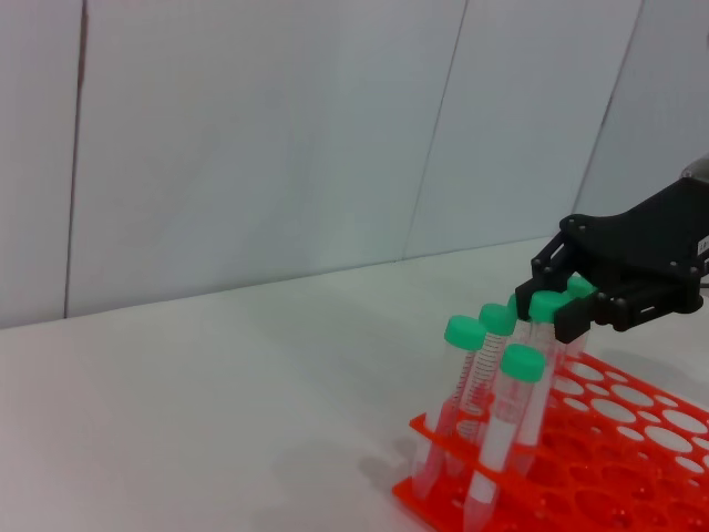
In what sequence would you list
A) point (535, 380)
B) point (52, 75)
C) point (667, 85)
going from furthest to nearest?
point (667, 85), point (52, 75), point (535, 380)

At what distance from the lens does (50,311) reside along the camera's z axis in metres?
0.512

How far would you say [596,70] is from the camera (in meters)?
0.906

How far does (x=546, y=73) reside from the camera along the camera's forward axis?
32.72 inches

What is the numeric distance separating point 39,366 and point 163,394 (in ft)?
0.275

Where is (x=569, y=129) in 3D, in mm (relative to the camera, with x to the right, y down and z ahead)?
(303, -190, 924)

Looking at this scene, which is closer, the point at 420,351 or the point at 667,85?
the point at 420,351

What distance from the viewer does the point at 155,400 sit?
440 millimetres

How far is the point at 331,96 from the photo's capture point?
61.2 cm

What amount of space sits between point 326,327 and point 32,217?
0.246m

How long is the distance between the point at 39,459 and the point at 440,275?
1.621ft

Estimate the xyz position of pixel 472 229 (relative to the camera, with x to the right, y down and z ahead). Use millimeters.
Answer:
(161, -50, 865)

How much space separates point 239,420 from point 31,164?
222 mm

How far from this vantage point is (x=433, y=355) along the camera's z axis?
58.2 cm

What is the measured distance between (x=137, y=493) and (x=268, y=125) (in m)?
0.327

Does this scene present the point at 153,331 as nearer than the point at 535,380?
No

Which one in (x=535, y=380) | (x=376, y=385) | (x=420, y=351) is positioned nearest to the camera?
(x=535, y=380)

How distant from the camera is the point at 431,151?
0.742 meters

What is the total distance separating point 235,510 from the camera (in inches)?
14.31

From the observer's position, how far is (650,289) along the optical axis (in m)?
0.353

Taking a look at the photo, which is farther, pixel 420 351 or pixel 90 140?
pixel 420 351

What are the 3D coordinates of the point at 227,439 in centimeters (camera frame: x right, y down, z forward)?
(-7.4, 10.5, 41.7)

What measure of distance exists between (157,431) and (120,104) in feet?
0.760
